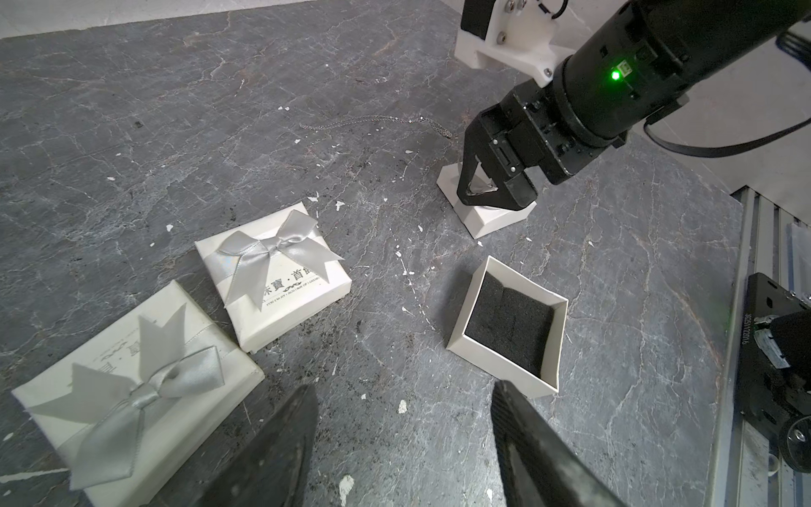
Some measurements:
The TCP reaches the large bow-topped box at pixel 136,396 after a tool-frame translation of 12.9 cm left, 3.6 cm down and 2.8 cm forward.
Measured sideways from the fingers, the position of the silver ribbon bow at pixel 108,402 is 14.1 cm left.
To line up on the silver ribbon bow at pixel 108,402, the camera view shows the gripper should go down.
